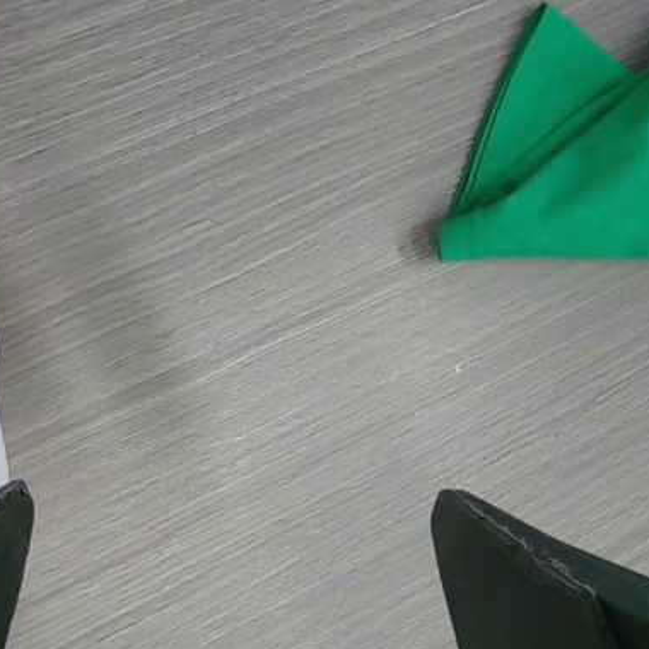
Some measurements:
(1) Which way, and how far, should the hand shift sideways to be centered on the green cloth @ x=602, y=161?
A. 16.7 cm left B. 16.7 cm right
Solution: B.
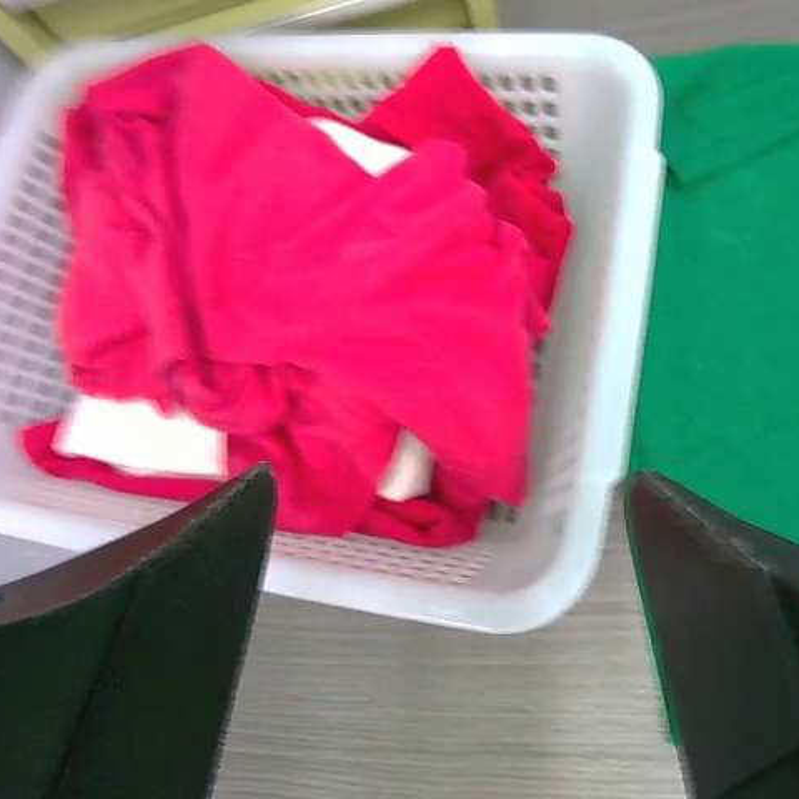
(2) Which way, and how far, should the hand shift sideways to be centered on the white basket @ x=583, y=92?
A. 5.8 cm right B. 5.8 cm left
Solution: A.
